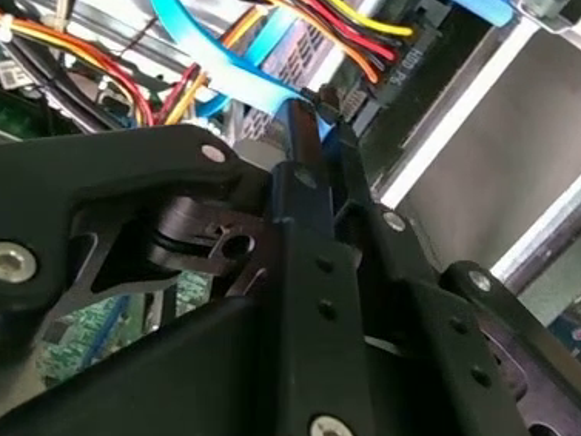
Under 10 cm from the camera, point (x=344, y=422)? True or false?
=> True
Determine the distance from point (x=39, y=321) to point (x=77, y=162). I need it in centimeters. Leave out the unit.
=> 3.0
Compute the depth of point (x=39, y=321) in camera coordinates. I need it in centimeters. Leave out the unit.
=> 7.0
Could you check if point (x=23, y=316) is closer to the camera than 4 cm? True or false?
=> False
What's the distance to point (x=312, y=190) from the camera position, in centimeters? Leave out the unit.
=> 11.7
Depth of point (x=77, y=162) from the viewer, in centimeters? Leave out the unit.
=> 9.2
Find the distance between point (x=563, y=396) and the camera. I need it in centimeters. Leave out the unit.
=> 10.2
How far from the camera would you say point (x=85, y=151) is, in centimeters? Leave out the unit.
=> 9.5
